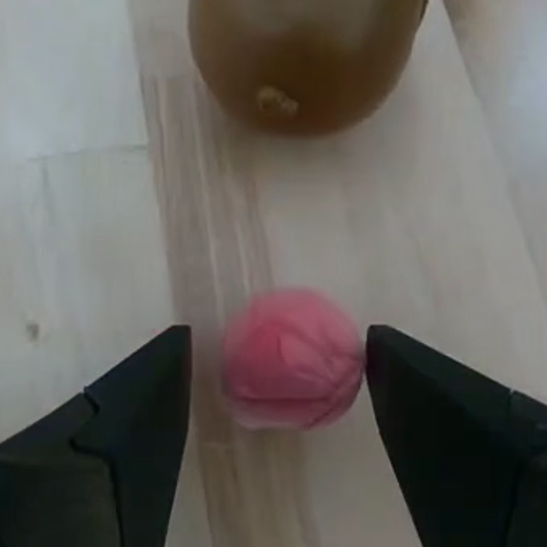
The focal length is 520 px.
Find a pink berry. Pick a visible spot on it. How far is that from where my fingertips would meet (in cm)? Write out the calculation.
Where the fingertips would meet: at (284, 353), depth ≈ 11.0 cm
Pink berry: at (295, 359), depth ≈ 10.0 cm
Ahead = object depth − fingertip depth = 10.0 − 11.0 = -1.0 cm
Right of the fingertips ≈ 0.1 cm
Down from the fingertips ≈ 0.0 cm
Distance = √(ahead² + right² + down²) = √((-1.0)² + 0.1² + 0.0²) = 1.0 cm
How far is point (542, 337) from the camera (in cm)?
12.9
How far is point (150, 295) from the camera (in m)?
0.122
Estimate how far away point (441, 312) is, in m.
0.128
